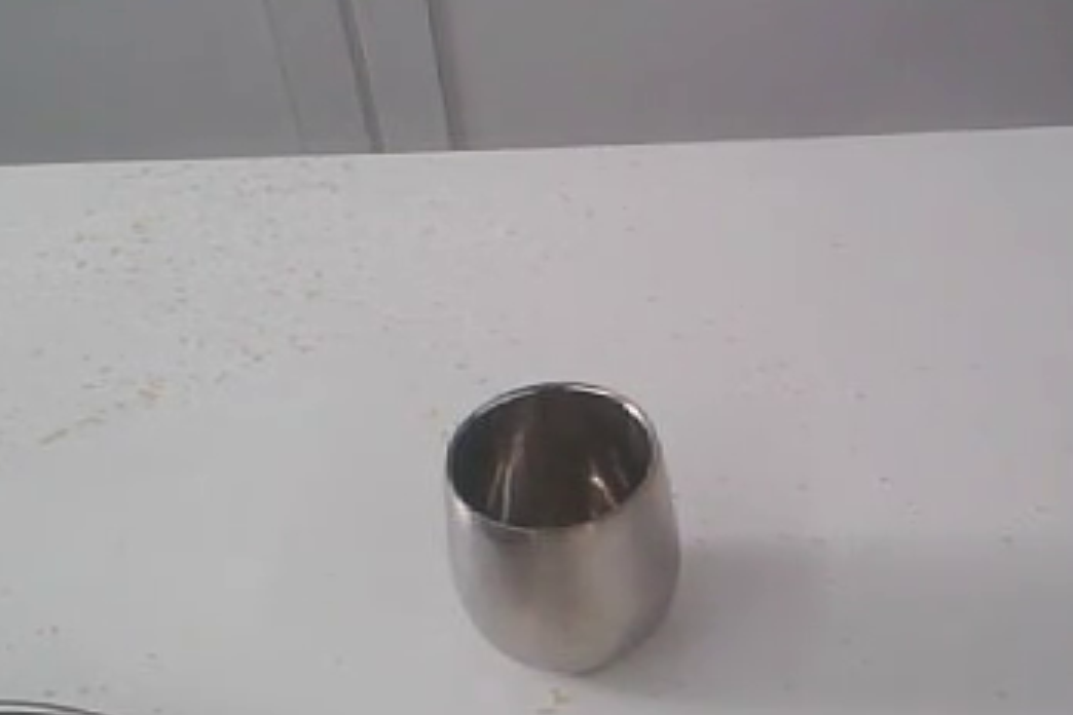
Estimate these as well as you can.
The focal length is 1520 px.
### Could you tell me whether the small steel cup would fit into a gap 170 millimetres wide?
yes

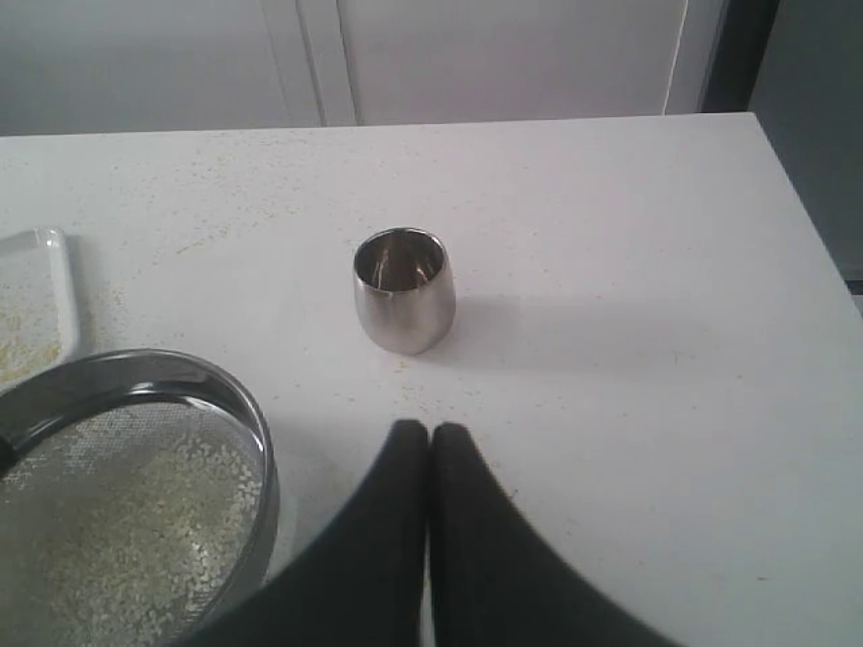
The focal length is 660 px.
### Could you tell me whether the smooth round steel cup would fit into a gap 37 millimetres wide?
no

